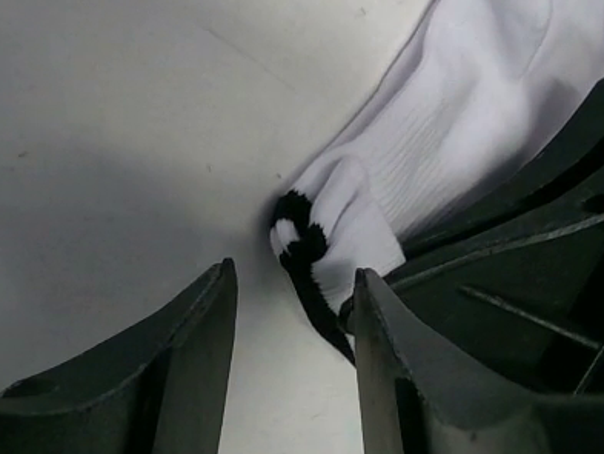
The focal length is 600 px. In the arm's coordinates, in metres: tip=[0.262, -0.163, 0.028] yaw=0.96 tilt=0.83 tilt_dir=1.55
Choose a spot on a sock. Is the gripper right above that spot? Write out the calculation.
Sock: at (543, 19)
Going straight down, the gripper lands at: (244, 246)
Error right in the picture ≈ 0.126 m
Error up in the picture ≈ 0.048 m
Picture right, in the arm's axes = (cos(yaw), sin(yaw)) = (cos(0.96), sin(0.96)) = (0.574, 0.819)
Picture up, in the arm's axes = (-sin(yaw), cos(yaw)) = (-0.819, 0.574)
Move = error right · picture right + error up · picture up = 0.126 · (0.574, 0.819) + 0.048 · (-0.819, 0.574) = (0.033, 0.131) m
Target = tip + move = (0.262, -0.163) + (0.033, 0.131) = (0.295, -0.032) m
Length of the move = √(0.033² + 0.131²) = 0.135 m
Lined up (within 0.02 m)? 0.135 ≥ 0.02, so no
